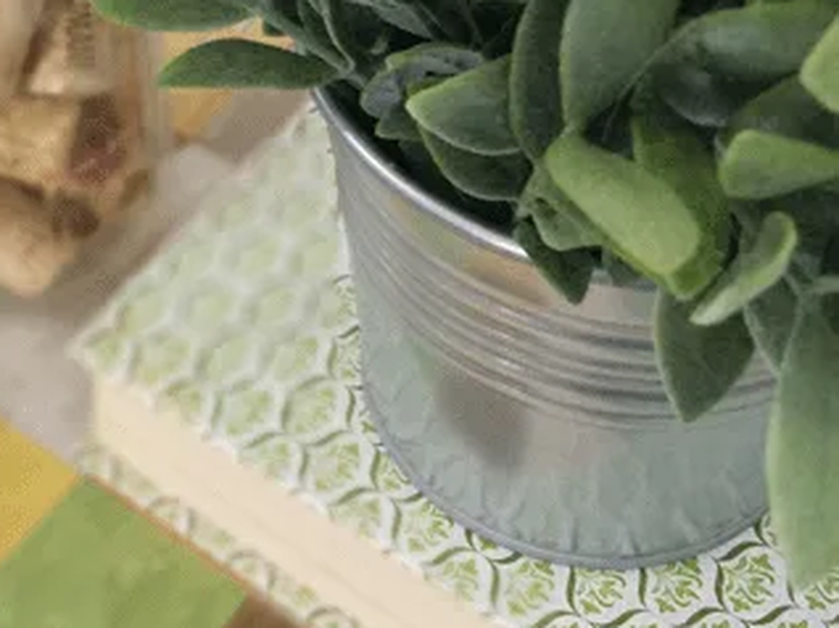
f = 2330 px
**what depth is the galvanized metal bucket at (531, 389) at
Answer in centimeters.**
40.1 cm or so.

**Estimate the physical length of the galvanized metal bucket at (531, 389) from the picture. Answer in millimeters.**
105 mm, roughly.

